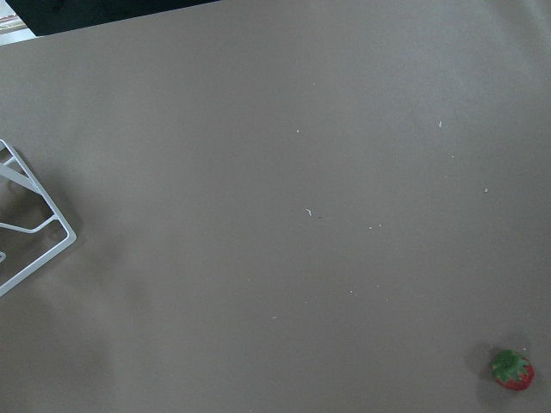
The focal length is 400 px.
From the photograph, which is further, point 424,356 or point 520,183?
point 520,183

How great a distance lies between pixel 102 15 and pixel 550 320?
1.951 feet

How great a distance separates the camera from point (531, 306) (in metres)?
0.365

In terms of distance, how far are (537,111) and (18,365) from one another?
560 mm

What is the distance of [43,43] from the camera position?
0.441m

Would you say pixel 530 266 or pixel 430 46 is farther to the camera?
pixel 430 46

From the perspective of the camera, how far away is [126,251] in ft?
1.249

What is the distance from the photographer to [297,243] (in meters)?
0.381

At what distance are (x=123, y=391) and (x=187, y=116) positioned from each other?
268 mm

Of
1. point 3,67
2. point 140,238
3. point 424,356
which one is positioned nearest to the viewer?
point 424,356

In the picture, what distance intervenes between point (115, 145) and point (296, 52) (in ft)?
0.706

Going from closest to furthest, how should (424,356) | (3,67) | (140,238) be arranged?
(424,356)
(140,238)
(3,67)

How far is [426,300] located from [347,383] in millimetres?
103

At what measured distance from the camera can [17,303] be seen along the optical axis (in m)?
0.369

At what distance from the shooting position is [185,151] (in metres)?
0.407

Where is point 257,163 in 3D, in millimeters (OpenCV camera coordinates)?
(-18, -45, 403)

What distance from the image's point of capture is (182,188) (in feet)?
1.301

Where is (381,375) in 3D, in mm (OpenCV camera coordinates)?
(93, 146, 351)

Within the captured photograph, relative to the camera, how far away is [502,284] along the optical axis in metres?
0.370

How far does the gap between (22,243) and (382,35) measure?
42.7 cm

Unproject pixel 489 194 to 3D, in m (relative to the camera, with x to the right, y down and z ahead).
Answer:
(0.210, -0.015, 0.393)

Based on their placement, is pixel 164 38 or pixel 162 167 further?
pixel 164 38

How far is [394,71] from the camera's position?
42.9 centimetres
